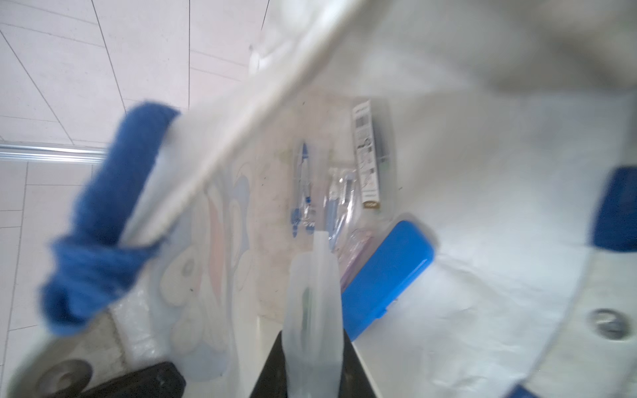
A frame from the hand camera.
What's the distance from my viewpoint to the spot at (46, 202), in inches? Leave out the unit.
22.1
What's the depth of the spot at (395, 259) in this frame, in inches? Leave out the unit.
9.4
How far from the camera would you say the spot at (386, 214) is, in inches? Leave out the unit.
10.6
